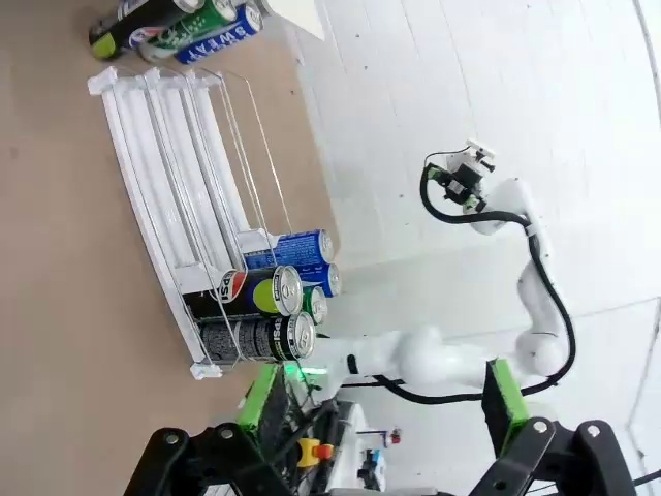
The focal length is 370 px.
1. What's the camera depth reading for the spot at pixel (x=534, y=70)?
1.47 meters
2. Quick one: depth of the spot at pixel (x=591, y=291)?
1.69 meters
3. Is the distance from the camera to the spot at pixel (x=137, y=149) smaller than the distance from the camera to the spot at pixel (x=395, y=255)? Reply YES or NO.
YES
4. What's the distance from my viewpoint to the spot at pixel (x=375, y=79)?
1.70 meters
